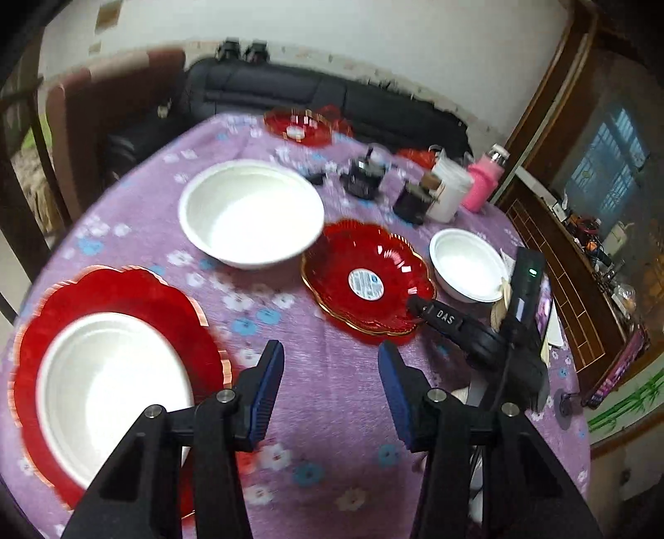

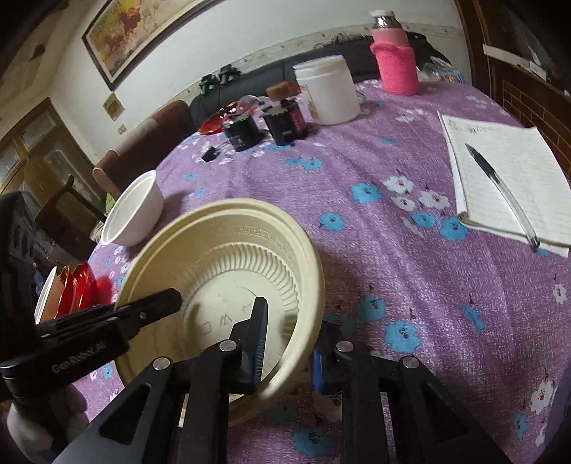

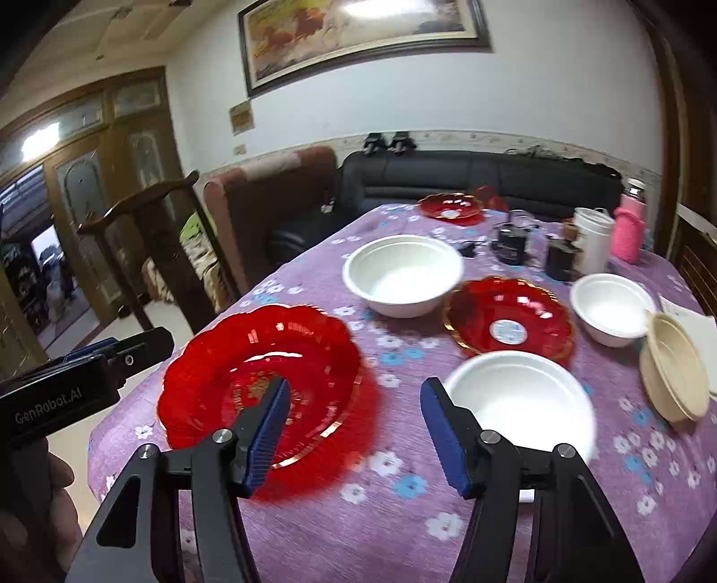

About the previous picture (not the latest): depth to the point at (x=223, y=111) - 56.9 cm.
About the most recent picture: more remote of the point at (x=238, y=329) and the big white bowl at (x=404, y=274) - The big white bowl at (x=404, y=274).
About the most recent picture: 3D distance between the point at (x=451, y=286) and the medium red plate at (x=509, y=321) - 9.6 cm.
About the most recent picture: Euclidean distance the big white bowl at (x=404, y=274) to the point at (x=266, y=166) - 128.0 cm.
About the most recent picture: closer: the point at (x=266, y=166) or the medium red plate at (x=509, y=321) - The medium red plate at (x=509, y=321).
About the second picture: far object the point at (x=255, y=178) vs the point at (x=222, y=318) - The point at (x=255, y=178).
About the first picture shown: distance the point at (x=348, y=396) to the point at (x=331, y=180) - 35.6 cm.
